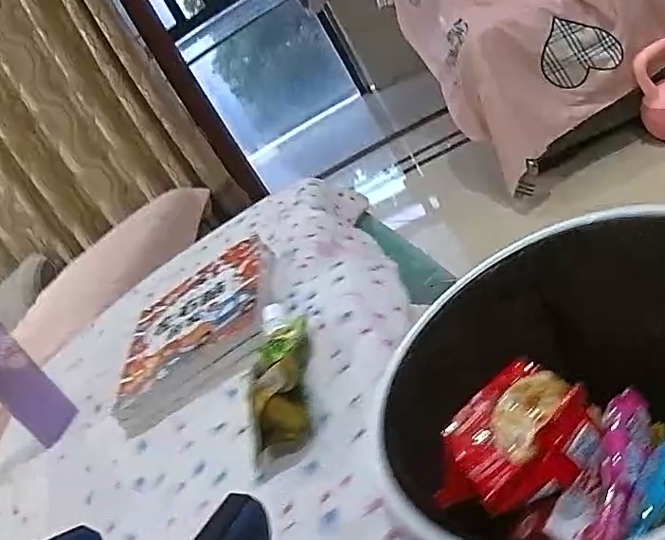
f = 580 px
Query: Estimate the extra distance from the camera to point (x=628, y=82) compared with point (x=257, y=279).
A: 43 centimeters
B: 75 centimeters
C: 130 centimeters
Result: B
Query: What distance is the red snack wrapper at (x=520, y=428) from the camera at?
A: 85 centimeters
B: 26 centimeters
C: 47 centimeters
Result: B
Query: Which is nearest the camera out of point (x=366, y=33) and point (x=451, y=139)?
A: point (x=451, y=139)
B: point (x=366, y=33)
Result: A
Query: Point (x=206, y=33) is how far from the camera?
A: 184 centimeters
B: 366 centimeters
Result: B
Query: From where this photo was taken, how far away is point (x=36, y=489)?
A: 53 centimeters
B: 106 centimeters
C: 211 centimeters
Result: A
